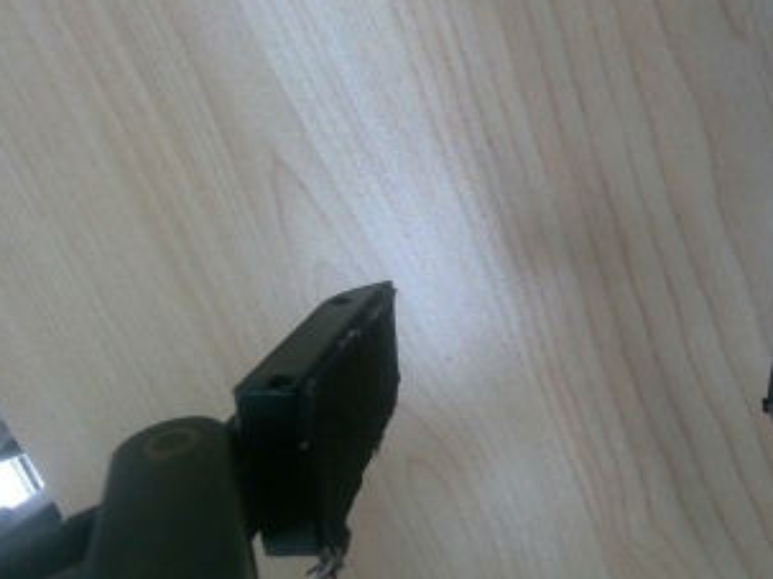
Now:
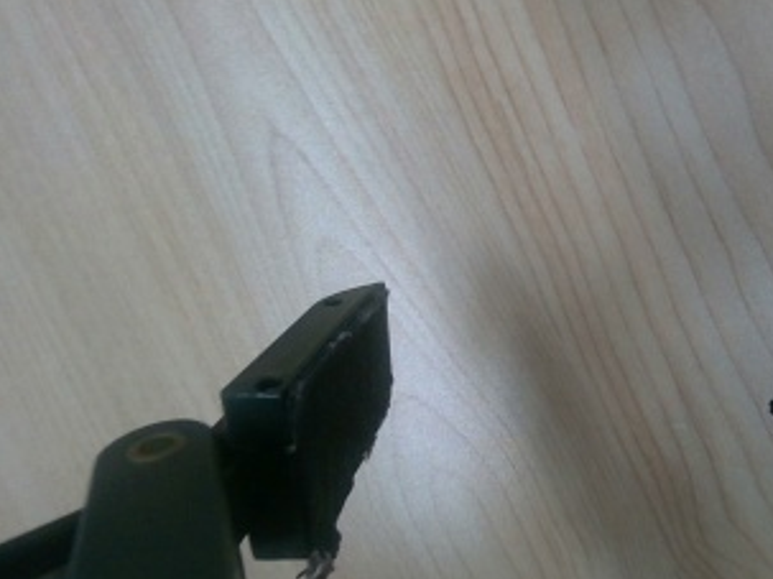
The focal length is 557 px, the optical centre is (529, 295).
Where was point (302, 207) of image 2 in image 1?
[301, 231]
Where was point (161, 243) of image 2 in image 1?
[180, 251]
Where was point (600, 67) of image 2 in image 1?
[577, 125]
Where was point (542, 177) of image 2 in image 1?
[515, 223]
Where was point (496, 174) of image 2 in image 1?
[474, 217]
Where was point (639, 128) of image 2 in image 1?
[607, 187]
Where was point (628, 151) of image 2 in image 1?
[596, 207]
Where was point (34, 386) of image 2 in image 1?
[81, 360]
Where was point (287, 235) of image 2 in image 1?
[288, 255]
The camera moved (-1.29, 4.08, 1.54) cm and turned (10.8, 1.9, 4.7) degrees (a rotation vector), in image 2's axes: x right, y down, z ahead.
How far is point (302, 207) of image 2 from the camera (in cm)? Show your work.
Same point in image 1: (301, 231)
Lens distortion: small
With the camera's turn undone = (301, 231) rotated by (-10.8, -1.9, -4.7) degrees = (279, 356)
Disparity in y = 356 − 207 = 149 px
Pixels from centre = 356 − 295 = 61 px
Depth = (focal length × move down − pixels from centre × move ahead) ÷ disparity = (557 × 4.08 − 61 × 1.54) ÷ 149 = (2272.56 − 93.94) ÷ 149 = 2178.62 ÷ 149 = 14.6 cm
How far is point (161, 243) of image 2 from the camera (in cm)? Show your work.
Same point in image 1: (180, 251)
Lens distortion: small
With the camera's turn undone = (180, 251) rotated by (-10.8, -1.9, -4.7) degrees = (153, 387)
Disparity in y = 387 − 243 = 144 px
Pixels from centre = 387 − 295 = 92 px
Depth = (focal length × move down − pixels from centre × move ahead) ÷ disparity = (557 × 4.08 − 92 × 1.54) ÷ 144 = (2272.56 − 141.68) ÷ 144 = 2130.88 ÷ 144 = 14.8 cm
